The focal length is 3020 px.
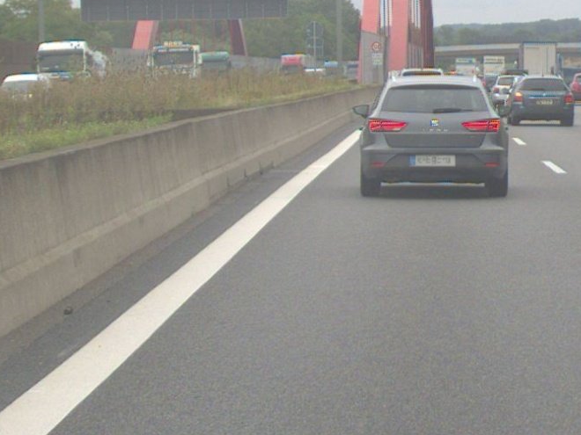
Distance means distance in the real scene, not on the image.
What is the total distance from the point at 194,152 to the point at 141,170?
16.2 ft

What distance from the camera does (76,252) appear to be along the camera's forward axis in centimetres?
1977

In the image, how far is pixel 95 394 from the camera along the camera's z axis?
1404 cm

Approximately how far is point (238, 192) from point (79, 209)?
1274 centimetres

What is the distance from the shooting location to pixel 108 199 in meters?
21.9

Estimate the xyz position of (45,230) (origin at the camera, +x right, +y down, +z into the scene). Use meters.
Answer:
(-1.50, 0.08, 18.61)

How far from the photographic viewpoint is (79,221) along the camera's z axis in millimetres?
20189

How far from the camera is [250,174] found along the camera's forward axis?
1398 inches

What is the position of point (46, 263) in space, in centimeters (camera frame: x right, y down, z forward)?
(-146, 27, 1825)

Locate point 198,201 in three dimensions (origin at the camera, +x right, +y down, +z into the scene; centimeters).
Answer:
(-86, -15, 2819)

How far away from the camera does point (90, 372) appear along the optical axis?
15016 millimetres

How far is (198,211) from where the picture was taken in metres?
28.2

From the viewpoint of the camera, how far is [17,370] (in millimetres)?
15366

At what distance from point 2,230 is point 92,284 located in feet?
10.5

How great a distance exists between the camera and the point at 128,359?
15.7m
